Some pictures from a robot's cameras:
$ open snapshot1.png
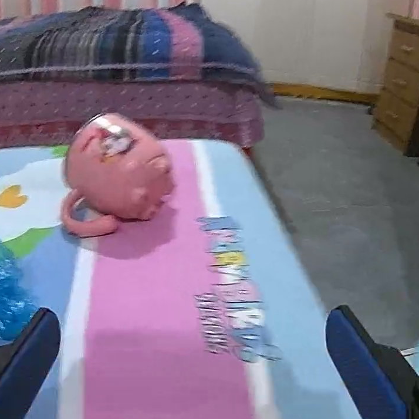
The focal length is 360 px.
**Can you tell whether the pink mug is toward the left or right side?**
left

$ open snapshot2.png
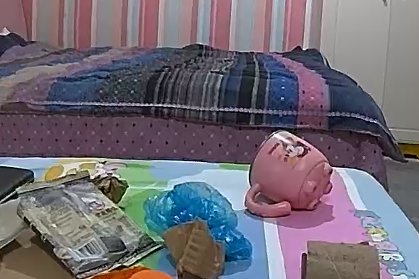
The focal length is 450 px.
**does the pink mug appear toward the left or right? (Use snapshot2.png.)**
right

